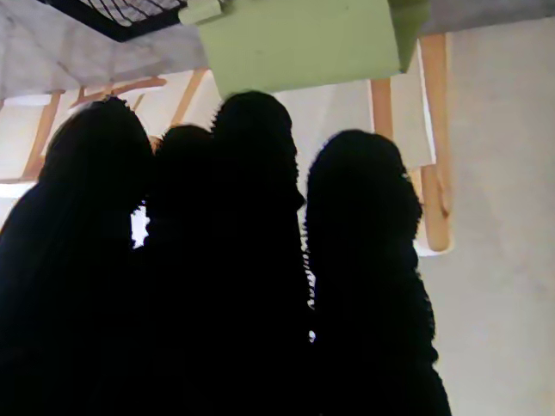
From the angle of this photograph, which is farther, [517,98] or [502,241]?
[517,98]

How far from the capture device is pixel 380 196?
3.41 inches

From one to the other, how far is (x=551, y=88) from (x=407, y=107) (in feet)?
0.21

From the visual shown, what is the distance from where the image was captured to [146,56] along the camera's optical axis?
366 millimetres

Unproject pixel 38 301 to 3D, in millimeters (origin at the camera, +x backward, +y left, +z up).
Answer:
(-58, 32, -13)

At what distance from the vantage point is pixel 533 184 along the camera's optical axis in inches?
9.54

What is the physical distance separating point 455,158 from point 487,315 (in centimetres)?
8.1

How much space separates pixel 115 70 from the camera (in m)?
0.40

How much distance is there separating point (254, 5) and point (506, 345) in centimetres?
17.3

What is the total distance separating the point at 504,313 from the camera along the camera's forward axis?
0.725 feet

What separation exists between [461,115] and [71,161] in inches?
9.41

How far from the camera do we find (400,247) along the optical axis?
0.09 metres

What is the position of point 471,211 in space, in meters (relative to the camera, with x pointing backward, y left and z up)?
(-0.247, -0.088, -0.001)

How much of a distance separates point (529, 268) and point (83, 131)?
0.20 metres

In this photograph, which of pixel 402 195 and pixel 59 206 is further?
pixel 402 195

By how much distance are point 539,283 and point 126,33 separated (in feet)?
0.63

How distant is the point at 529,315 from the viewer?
217 mm

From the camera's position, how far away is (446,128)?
0.897 ft

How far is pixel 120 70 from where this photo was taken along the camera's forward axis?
0.40 m

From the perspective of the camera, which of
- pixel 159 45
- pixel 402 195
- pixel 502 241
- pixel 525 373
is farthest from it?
pixel 159 45

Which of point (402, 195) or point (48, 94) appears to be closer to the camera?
point (402, 195)

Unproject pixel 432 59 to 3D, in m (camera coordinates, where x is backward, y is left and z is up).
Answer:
(-0.297, -0.087, 0.087)

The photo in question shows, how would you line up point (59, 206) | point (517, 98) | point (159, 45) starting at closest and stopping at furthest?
1. point (59, 206)
2. point (517, 98)
3. point (159, 45)
